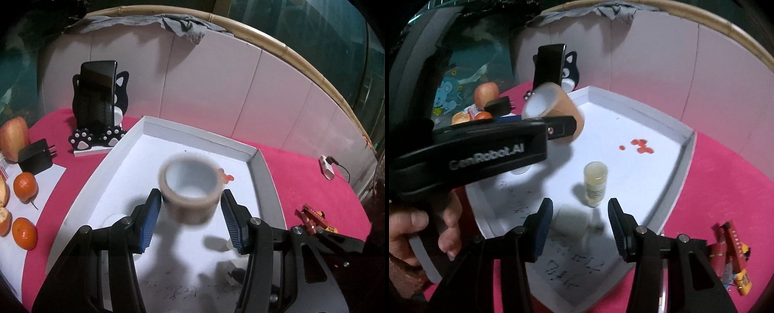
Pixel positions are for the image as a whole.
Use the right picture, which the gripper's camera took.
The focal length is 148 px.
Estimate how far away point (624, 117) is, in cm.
28.5
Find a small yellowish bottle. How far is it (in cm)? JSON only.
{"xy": [595, 184], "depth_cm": 11.9}
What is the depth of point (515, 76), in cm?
48.9
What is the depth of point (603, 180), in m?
0.119
